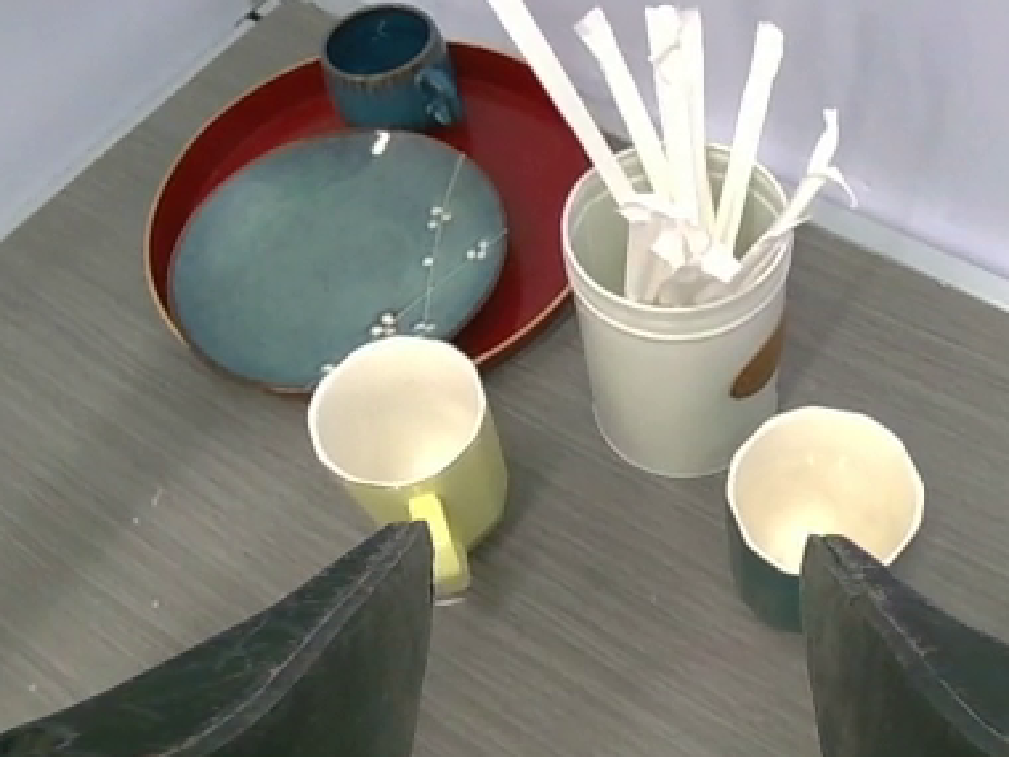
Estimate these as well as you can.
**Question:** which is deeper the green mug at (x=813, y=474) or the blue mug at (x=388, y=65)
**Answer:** the blue mug

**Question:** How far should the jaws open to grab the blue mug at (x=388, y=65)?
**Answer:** 0.079 m

